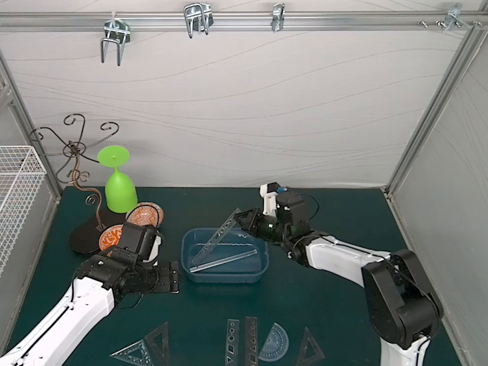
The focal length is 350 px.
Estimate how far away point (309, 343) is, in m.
0.892
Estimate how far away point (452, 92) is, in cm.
95.9
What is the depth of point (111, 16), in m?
0.783
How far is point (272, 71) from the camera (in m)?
0.944
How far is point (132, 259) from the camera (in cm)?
62.3
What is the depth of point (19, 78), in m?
0.947
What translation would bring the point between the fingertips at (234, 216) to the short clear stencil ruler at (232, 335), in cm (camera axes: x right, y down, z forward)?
-0.9, 30.6, -5.9
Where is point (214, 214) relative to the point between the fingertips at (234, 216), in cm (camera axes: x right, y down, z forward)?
-5.3, -0.9, 16.8
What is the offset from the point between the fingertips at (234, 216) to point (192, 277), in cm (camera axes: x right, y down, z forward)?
-11.6, 17.1, 3.2
